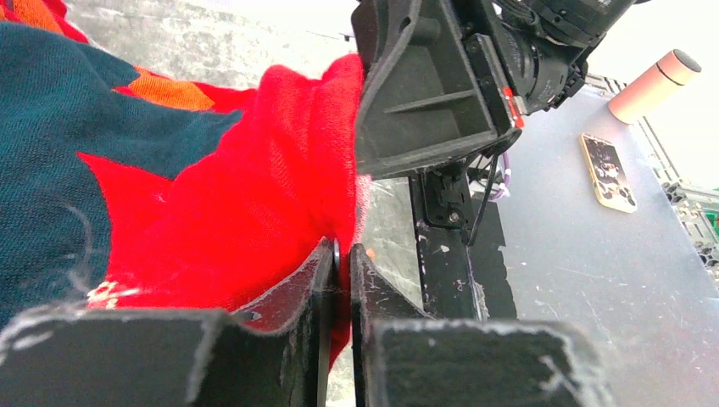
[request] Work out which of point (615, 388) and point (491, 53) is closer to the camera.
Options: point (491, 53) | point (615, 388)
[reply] point (491, 53)
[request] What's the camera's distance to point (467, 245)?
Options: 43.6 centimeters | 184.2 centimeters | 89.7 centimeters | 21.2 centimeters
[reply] 43.6 centimeters
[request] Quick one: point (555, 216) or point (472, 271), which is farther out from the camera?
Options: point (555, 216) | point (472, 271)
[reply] point (555, 216)
